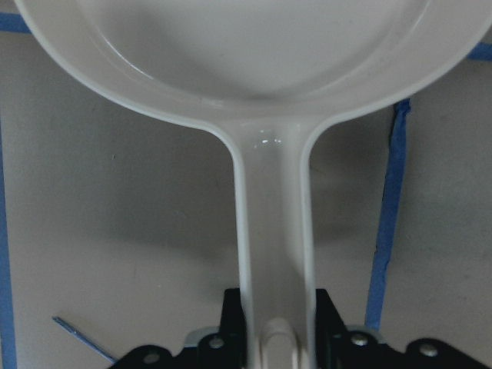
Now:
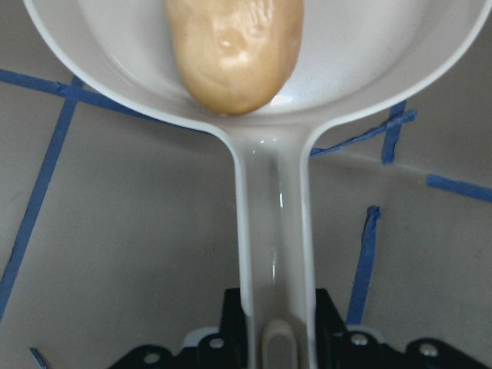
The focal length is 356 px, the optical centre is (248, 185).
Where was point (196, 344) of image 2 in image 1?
on the gripper
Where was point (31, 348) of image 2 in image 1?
[53, 317]
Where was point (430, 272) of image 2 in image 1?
[470, 165]
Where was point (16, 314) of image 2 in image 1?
[25, 289]
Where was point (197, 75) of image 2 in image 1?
out of view
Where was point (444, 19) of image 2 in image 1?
out of view
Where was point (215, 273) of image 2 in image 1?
[225, 210]
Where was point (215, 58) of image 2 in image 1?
out of view
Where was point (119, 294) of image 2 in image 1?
[126, 250]
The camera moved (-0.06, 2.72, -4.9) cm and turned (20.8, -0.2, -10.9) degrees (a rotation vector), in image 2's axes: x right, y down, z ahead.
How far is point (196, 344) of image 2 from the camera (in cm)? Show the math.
Same point in image 1: it moves with the camera, so can't triangulate
Depth by eye ≈ 11.7 cm
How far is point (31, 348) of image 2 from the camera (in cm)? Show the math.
Same point in image 1: (53, 317)
Lens distortion: small
Without the rotation = (53, 317) rotated by (-20.8, 0.2, 10.9) degrees = (-27, 441)
Parallax in y = 441 - 348 = 93 px
Pixels from centre = 441 - 185 = 256 px
Depth = (focal length × move down - pixels from centre × move ahead) / parallax = (356 × 2.72 - 256 × (-4.9)) / 93 = (968.32 - (-1254.4)) / 93 = 2222.72 / 93 = 23.9 cm
